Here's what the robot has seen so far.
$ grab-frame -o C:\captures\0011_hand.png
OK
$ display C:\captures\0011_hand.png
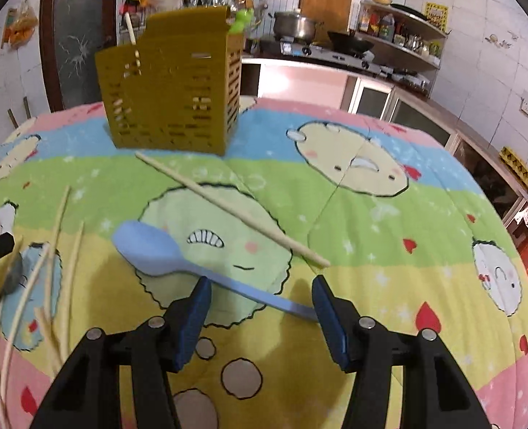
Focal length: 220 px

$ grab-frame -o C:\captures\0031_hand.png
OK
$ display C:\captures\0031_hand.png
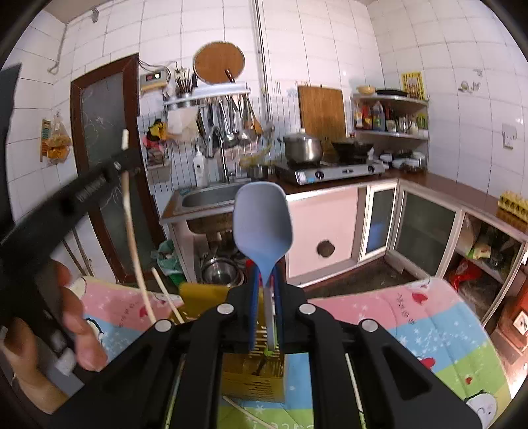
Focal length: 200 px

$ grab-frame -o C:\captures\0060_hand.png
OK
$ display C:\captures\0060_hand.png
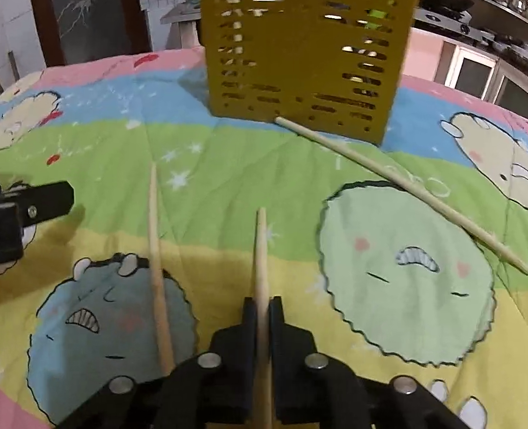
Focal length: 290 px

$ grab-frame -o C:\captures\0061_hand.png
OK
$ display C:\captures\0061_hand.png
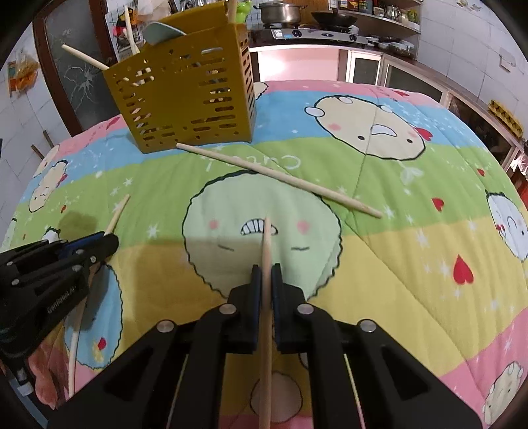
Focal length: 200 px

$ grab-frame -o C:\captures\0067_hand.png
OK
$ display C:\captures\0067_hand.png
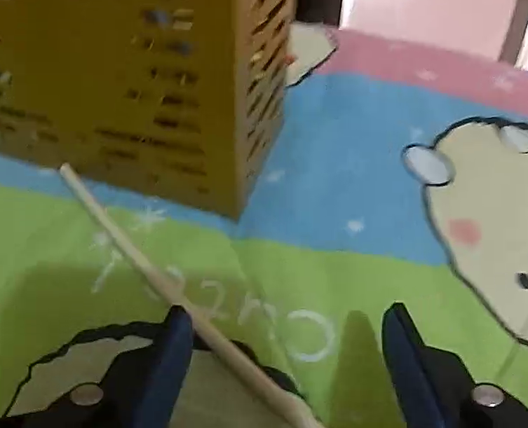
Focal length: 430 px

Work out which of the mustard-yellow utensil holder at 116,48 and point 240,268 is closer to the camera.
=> The mustard-yellow utensil holder at 116,48
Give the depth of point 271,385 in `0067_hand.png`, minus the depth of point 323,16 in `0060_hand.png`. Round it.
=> -3 cm
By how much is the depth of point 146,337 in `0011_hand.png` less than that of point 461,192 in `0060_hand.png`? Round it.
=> 11 cm
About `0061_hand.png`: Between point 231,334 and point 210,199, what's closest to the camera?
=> Point 231,334
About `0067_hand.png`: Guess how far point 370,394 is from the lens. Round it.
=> 12 cm
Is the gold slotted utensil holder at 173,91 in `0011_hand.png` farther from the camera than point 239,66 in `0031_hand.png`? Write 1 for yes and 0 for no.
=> 0
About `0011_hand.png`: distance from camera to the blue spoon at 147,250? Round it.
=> 13 cm
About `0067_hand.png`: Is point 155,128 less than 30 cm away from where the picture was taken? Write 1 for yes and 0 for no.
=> 1
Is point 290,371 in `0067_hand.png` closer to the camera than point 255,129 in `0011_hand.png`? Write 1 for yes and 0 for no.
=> 1
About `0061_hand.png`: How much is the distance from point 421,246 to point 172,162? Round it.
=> 24 cm
